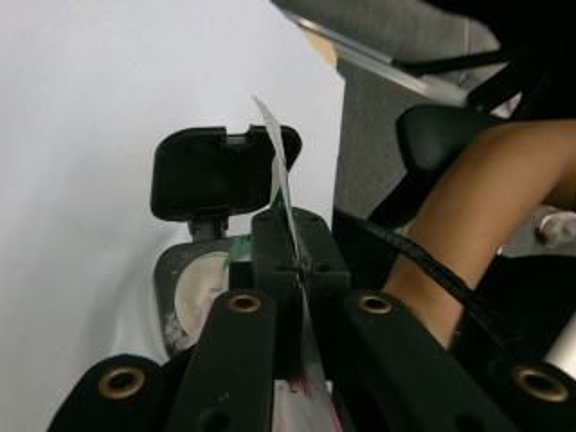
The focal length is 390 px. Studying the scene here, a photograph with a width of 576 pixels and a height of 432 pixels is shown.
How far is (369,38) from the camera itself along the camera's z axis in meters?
1.432

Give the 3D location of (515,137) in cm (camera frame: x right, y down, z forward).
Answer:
(21.5, -7.5, 39.2)

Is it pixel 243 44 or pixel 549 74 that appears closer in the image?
pixel 243 44

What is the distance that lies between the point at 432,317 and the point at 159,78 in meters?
0.304

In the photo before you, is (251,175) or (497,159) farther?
(497,159)

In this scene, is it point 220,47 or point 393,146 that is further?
point 393,146

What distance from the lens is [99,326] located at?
270 mm

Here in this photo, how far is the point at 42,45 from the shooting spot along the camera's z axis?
309 millimetres

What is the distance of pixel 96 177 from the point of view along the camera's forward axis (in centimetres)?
29.9

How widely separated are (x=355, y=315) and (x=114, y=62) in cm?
34.5

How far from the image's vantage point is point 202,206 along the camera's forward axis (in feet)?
0.706

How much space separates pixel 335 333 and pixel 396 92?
144.6 cm

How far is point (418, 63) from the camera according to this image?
1.426m

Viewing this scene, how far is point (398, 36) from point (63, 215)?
59.12 inches

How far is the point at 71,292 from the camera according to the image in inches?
10.60

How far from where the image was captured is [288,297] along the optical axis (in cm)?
8.2

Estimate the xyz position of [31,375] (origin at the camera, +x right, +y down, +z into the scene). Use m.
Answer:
(-0.172, 0.107, 0.245)
